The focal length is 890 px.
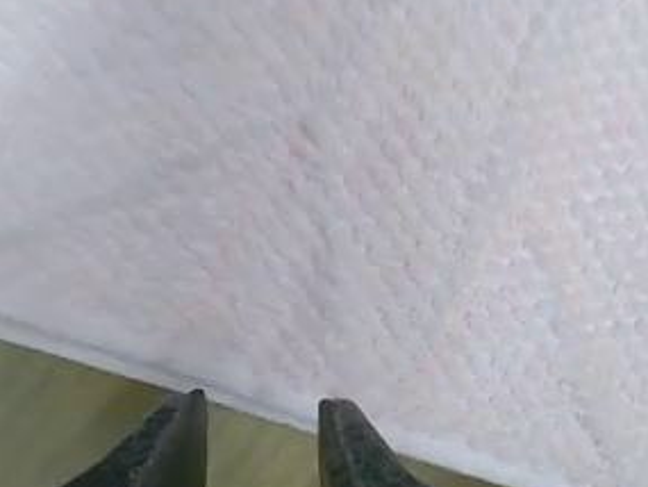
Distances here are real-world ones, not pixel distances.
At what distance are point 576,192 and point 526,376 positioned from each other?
0.132 ft

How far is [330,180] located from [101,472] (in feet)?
0.281

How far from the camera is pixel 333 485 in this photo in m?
0.105

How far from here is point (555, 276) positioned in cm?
18.8

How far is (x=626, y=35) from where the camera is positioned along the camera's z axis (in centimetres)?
18.5

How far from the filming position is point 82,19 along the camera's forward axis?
159 mm

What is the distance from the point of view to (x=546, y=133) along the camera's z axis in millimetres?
184

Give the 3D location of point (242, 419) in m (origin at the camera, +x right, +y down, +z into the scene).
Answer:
(-0.017, 0.037, 0.182)

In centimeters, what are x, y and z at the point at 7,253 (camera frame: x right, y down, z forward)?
(-5.9, 0.2, 16.3)

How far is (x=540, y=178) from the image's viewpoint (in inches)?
7.29

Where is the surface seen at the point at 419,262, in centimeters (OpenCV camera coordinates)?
(1.9, 0.4, 18.1)

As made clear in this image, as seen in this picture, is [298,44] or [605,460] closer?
[298,44]

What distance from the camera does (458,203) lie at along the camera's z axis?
7.12 inches

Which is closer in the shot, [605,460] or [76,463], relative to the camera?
[76,463]

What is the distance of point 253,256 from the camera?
175 millimetres

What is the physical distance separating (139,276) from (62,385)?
27 mm

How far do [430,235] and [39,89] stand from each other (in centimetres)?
7.9

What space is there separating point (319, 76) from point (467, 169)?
1.38 inches

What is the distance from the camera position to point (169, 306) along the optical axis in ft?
0.567
